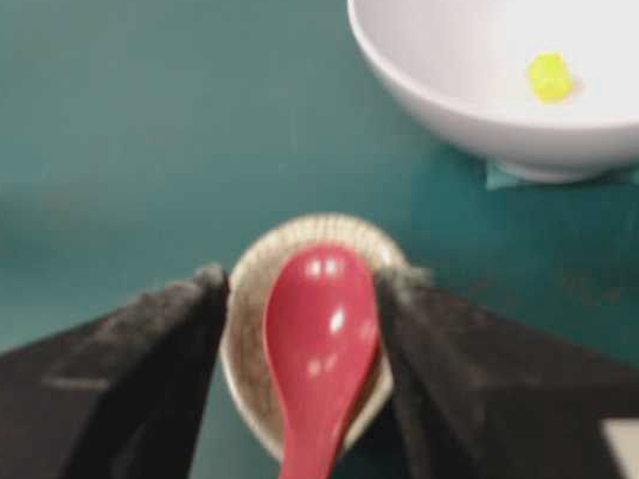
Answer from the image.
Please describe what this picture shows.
A red spoon lies over a small, pale round item between two dark gripper fingers, with a white bowl holding a small yellow piece nearby on a dark teal surface.
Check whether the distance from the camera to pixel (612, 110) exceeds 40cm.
No
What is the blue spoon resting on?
The spoon is red, not blue; it rests on a small, pale round item.
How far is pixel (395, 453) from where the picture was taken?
22.9cm
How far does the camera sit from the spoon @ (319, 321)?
23.7cm
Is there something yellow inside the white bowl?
Yes, a small yellow piece.
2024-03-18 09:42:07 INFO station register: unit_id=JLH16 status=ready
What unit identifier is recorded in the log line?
JLH16
